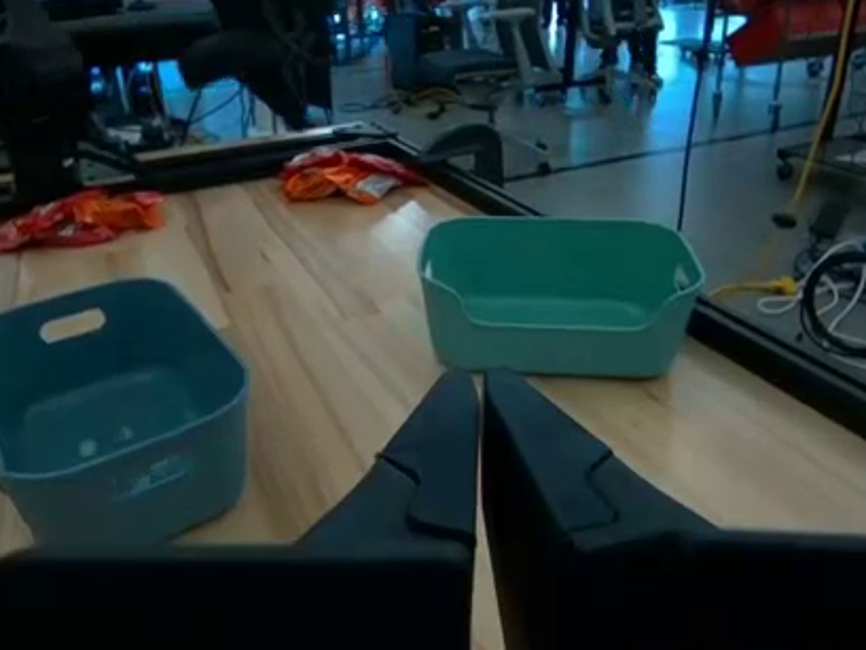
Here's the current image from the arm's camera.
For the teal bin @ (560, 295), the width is 13.8cm.
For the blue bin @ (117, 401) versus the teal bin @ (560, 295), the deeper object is the teal bin.
